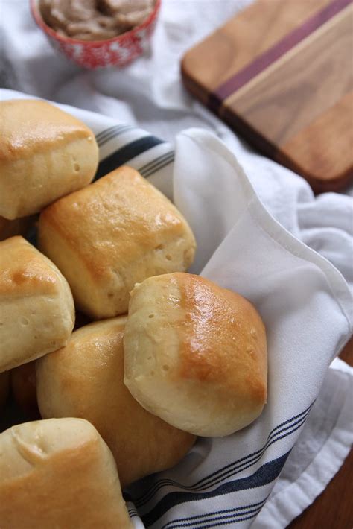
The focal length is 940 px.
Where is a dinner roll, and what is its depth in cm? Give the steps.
Position in the image: (108, 400)
Edges: (63, 348), (163, 469)
Size in the image = √((163 − 63)² + (469 − 348)²) = 157 px
Actual size ≈ 6.6 cm
Depth = focal length × actual size ÷ size in the image = 940 × 6.6 ÷ 157 = 39.5 cm
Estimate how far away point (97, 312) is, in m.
0.421
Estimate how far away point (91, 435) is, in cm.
37.5
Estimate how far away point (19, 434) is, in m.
0.378
